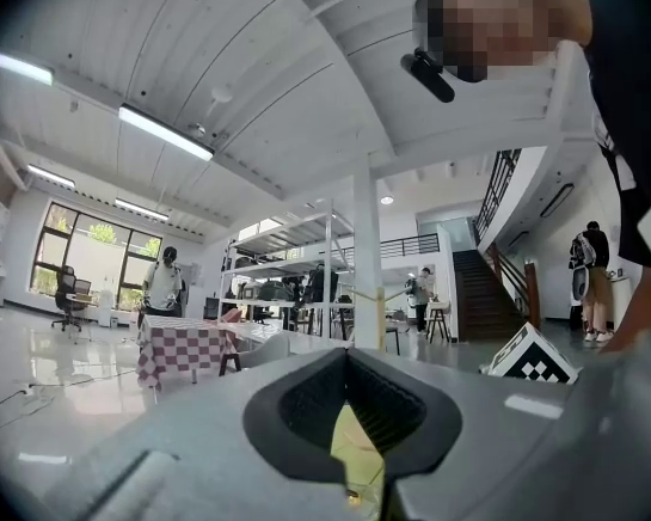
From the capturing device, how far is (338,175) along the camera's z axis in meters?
2.416

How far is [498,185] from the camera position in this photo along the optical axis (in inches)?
119.08

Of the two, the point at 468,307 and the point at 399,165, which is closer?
the point at 399,165

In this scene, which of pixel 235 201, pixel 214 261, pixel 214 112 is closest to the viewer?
pixel 214 112

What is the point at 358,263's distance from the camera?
185.2 centimetres

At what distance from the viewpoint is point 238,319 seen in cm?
327.9

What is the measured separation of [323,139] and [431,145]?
52.69 inches

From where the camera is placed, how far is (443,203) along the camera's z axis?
21.791 ft

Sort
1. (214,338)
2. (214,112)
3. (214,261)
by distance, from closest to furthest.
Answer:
(214,338) < (214,112) < (214,261)

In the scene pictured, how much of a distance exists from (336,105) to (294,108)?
17.31 inches

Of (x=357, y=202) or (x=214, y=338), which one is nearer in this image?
(x=214, y=338)

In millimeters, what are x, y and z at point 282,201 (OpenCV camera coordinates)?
(-761, -1031, 3062)

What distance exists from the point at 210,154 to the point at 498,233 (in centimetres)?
591.2

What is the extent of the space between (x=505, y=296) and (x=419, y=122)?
4288 mm

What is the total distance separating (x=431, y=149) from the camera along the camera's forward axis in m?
1.743

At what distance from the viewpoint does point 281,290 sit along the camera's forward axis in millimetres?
2079

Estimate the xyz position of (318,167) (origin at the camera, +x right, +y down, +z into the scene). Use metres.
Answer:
(-0.125, -1.372, 2.510)

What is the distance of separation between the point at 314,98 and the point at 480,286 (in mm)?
5424

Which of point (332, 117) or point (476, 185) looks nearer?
point (332, 117)

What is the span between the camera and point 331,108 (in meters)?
1.565

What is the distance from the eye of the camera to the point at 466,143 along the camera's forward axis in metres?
1.516

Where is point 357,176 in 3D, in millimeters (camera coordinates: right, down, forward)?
(396, -1080, 2149)

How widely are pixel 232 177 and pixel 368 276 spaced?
265.4cm
